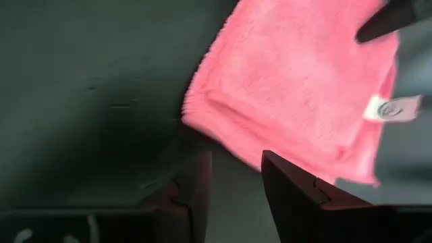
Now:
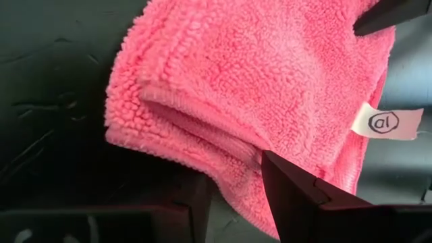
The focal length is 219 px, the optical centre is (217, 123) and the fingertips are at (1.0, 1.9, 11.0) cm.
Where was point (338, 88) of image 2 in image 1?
[348, 85]
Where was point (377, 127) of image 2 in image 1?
[386, 113]
